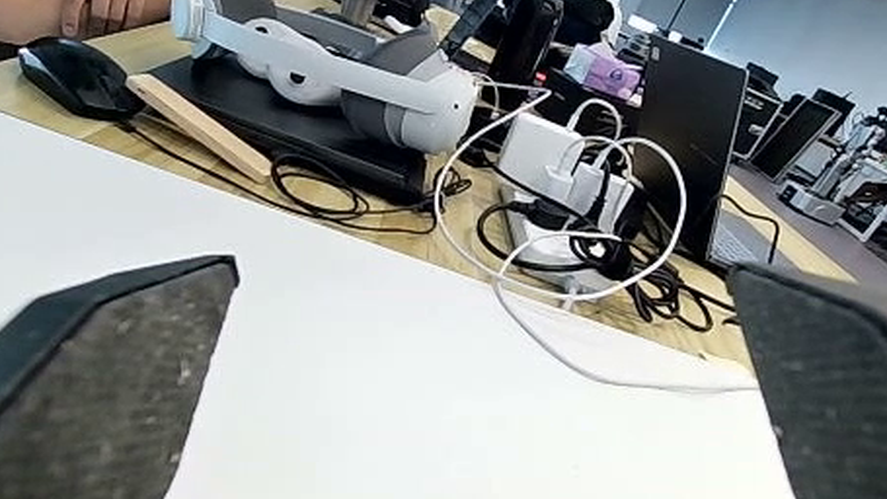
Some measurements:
Input: Sanity check: how long is the mouse really (metres)? Tell me briefly.
Output: About 0.103 m.
Input: Need depth of the mouse from the camera. Use metres. Tell me briefly.
Output: Somewhere near 0.473 m.
